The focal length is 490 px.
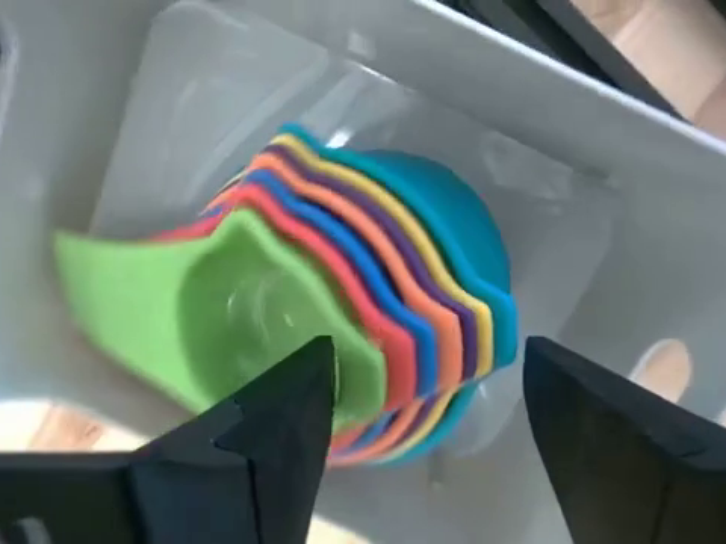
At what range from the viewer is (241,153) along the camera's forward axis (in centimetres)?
18.1

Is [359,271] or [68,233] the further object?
[68,233]

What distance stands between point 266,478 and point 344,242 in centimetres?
6.1

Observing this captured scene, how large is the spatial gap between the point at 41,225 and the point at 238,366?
9.4cm

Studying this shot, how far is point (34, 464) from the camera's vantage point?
35mm

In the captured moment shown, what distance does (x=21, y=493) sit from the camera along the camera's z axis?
0.114 ft

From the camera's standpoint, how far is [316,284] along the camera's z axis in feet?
0.37

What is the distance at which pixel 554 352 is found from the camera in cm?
9.3

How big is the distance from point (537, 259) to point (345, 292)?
0.10m

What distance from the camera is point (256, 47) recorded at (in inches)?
6.81

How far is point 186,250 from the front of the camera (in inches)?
5.15

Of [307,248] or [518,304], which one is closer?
[307,248]

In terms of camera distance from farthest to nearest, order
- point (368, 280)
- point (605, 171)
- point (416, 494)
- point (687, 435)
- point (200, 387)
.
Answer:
point (416, 494), point (605, 171), point (200, 387), point (368, 280), point (687, 435)

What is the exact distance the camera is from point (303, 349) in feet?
0.32

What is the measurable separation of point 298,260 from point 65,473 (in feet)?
0.27

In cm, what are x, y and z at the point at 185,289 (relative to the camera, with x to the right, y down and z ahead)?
(-4.8, 0.5, 13.4)

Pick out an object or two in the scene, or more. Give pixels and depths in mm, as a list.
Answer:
- measuring cups [348, 287]: 112 mm
- basket [622, 197]: 169 mm

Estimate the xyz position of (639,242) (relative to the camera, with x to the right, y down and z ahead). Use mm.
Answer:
(96, -10, 165)
